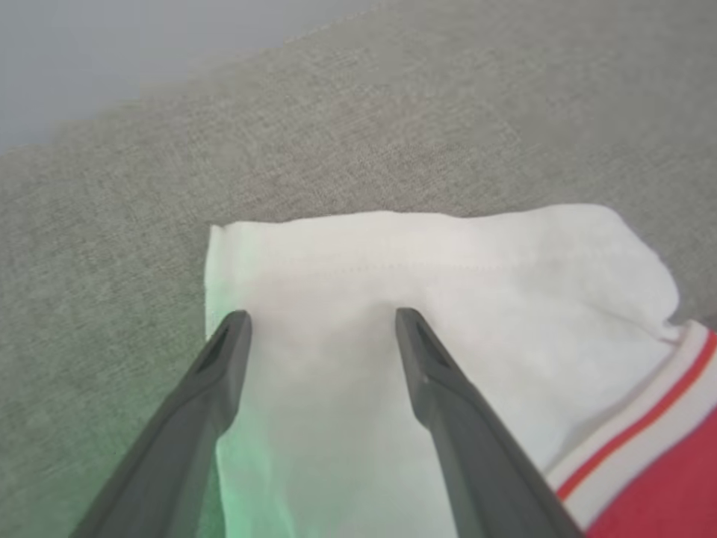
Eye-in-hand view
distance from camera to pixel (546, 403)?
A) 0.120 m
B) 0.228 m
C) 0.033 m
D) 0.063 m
A)
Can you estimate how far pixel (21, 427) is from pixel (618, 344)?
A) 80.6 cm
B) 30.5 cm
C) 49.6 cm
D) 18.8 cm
D)
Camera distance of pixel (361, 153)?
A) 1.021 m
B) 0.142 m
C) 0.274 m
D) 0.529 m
B)
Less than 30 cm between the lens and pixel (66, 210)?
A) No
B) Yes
B)
